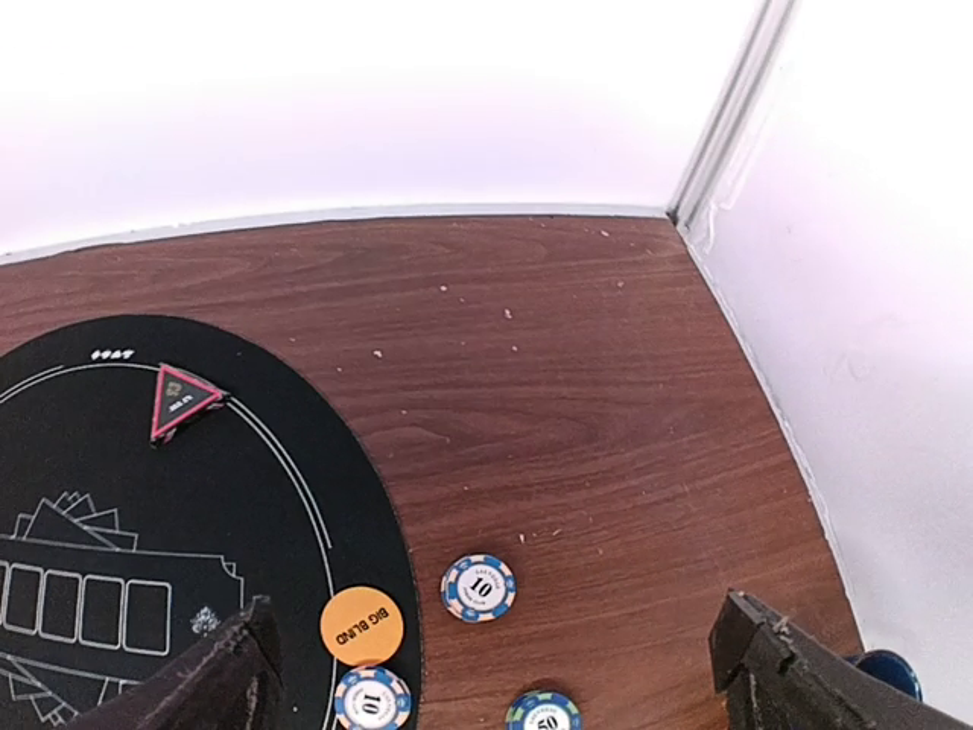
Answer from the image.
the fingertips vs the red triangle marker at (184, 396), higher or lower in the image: Lower.
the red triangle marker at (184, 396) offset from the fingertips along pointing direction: 22.2 centimeters.
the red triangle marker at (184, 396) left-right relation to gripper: Left.
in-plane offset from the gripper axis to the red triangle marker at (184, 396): 22.3 centimeters to the left and 6.5 centimeters down.
